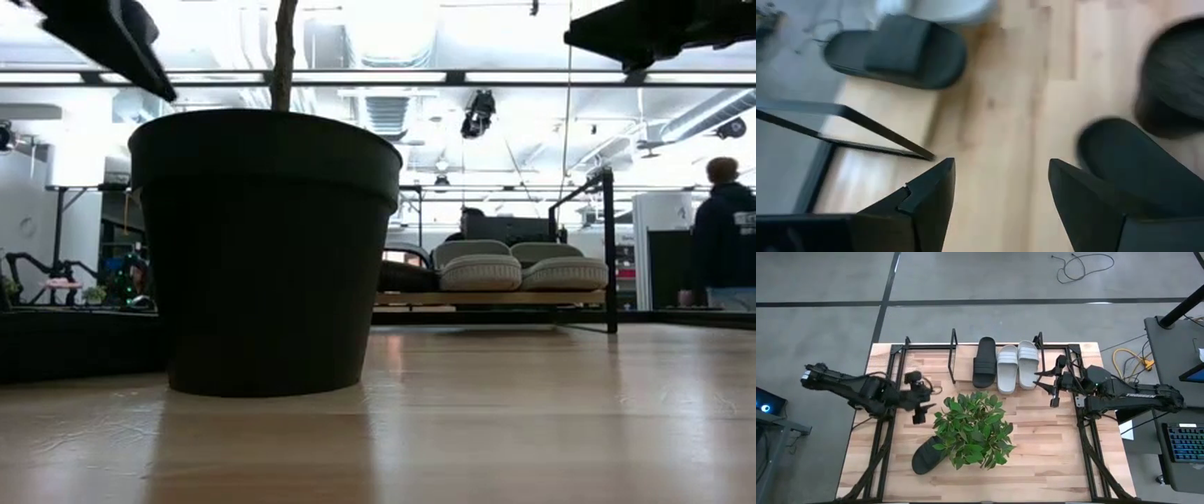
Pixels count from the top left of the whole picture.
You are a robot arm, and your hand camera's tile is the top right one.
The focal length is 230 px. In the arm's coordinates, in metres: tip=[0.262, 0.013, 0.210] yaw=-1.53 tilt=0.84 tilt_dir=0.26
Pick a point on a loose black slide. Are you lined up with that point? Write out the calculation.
Loose black slide: at (1134, 164)
Where the gripper would land if it went straight down: (1029, 214)
Gap right in the picture ≈ 0.132 m
Gap up in the picture ≈ 0.050 m
Picture right, in the arm's axes = (cos(yaw), sin(yaw)) = (cos(-1.53), sin(-1.53)) = (0.041, -0.999)
Picture up, in the arm's axes = (-sin(yaw), cos(yaw)) = (0.999, 0.041)
Move = gap right × picture right + gap up × picture up = 0.132 × (0.041, -0.999) + 0.050 × (0.999, 0.041) = (0.055, -0.130) m
Target = tip + move = (0.262, 0.013) + (0.055, -0.130) = (0.317, -0.117) m
Length of the move = √(0.055² + (-0.130)²) = 0.141 m
Lined up (within 0.02 m)? 0.141 ≥ 0.02, so no
